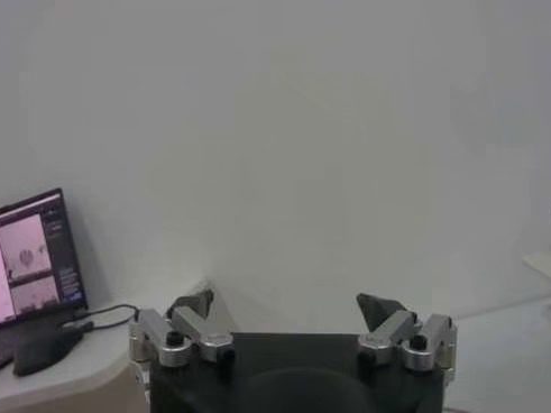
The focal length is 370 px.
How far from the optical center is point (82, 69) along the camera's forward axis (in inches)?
28.27

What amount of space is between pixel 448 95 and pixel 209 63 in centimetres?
42.2

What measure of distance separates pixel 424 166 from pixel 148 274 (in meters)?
0.567

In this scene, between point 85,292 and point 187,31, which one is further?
point 85,292

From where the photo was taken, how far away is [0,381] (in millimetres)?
467

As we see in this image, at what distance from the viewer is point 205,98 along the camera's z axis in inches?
26.99

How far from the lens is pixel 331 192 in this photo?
26.34 inches

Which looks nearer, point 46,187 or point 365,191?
point 365,191

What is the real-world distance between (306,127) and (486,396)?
18.84 inches

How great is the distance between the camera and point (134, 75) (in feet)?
2.304

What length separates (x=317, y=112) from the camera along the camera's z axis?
2.153 ft

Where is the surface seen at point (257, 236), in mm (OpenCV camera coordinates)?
(-34, 56, 701)

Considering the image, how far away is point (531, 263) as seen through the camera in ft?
1.158

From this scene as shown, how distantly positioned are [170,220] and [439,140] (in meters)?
0.515

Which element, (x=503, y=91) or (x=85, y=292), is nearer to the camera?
(x=503, y=91)

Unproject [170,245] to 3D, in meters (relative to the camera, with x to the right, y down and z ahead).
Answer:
(-0.210, 0.077, 0.732)

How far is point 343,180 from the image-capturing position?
2.174 ft
